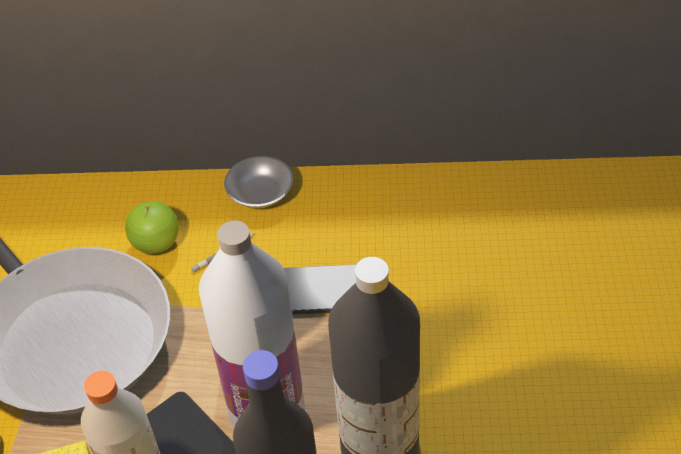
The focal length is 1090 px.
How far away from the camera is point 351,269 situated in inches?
54.08

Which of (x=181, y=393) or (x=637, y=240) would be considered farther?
(x=637, y=240)

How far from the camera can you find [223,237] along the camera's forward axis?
101.8 cm

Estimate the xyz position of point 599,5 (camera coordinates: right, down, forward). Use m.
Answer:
(0.371, -0.318, 1.564)

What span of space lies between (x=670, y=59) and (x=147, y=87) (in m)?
0.797

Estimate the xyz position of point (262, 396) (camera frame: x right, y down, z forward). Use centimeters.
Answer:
(-6.8, 14.7, 94.5)

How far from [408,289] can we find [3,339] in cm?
50.1

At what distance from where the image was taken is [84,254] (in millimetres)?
1373

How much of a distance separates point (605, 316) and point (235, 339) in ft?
1.600

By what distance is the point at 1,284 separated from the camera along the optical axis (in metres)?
1.341

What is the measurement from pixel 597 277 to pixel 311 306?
358 mm

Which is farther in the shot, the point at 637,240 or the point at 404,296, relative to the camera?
the point at 637,240

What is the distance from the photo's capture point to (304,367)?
129.1 cm

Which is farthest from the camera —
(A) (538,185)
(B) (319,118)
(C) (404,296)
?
(B) (319,118)

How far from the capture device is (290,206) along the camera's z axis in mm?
1461

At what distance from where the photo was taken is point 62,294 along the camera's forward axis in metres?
1.376

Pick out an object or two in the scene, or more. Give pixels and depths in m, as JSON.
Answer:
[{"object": "bottle", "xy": [376, 364], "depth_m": 1.020}]

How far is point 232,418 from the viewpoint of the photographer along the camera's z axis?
1221 mm
